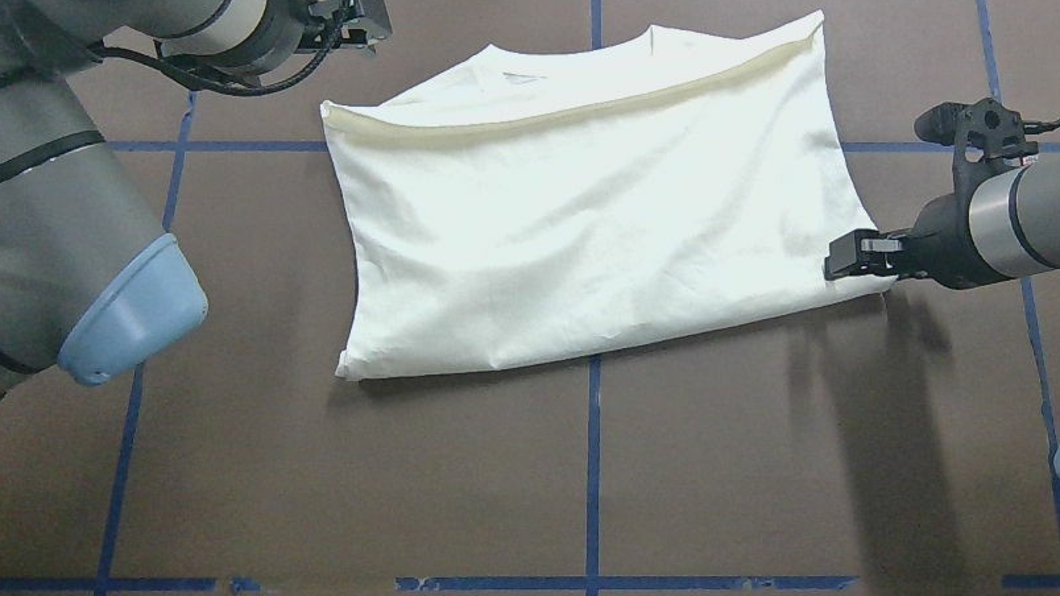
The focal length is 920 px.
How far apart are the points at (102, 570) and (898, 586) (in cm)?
65.5
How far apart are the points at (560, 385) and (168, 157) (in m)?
0.444
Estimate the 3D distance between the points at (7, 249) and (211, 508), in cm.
40.5
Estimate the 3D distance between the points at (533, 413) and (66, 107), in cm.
45.8
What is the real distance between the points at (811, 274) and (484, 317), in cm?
29.3
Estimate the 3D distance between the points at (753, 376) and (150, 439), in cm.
52.6
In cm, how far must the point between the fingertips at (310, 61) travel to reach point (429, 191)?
18.3
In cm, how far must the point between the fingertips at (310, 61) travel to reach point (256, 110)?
22.7
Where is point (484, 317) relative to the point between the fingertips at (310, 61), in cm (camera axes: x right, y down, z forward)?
12.0, 20.3, 9.8
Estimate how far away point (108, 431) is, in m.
0.795
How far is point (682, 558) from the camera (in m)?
0.766
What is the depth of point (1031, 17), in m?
0.952
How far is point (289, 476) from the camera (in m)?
0.788
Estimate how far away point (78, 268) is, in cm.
43.7
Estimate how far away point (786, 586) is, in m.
0.758
